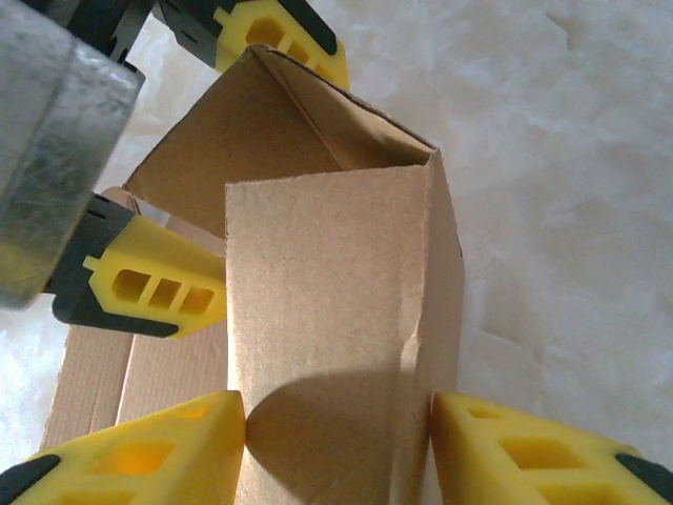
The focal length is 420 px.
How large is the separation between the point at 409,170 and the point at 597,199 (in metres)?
0.177

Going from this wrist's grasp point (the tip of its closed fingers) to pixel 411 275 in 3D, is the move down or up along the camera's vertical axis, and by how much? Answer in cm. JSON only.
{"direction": "up", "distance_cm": 3.2}

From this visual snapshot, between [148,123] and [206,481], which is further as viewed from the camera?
[148,123]

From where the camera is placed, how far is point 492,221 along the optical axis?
8.68 inches

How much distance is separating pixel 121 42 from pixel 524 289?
0.197m

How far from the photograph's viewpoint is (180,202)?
0.141 metres

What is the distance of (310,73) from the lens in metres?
0.098

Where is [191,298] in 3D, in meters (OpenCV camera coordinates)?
(-0.052, 0.015, 0.148)

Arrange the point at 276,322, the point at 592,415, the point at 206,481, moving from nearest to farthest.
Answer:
the point at 206,481 < the point at 276,322 < the point at 592,415

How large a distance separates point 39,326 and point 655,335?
0.375m

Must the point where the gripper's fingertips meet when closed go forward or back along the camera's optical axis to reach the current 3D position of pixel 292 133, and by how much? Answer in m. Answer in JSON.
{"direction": "forward", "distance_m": 0.024}

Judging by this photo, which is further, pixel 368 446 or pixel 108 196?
pixel 108 196

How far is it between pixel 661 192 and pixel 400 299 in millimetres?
197

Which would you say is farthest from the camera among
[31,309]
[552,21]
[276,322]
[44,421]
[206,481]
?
[31,309]

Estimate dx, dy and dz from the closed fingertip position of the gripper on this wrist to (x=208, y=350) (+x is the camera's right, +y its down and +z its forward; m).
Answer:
(-0.079, 0.022, 0.158)

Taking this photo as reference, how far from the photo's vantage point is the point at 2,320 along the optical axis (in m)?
0.304

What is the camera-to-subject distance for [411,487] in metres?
0.082

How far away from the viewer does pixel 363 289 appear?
3.16 inches

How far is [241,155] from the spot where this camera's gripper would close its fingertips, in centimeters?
7.9

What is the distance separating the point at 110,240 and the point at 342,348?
0.089 metres

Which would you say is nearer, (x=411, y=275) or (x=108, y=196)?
(x=411, y=275)

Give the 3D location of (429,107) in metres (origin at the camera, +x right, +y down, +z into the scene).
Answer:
(0.055, -0.088, 0.244)

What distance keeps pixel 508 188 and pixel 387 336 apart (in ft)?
0.571

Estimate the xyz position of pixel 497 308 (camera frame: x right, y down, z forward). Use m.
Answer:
(0.082, 0.027, 0.211)

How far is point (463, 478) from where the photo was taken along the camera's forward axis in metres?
0.074

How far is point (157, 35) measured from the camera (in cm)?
31.8

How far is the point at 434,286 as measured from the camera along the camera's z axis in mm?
89
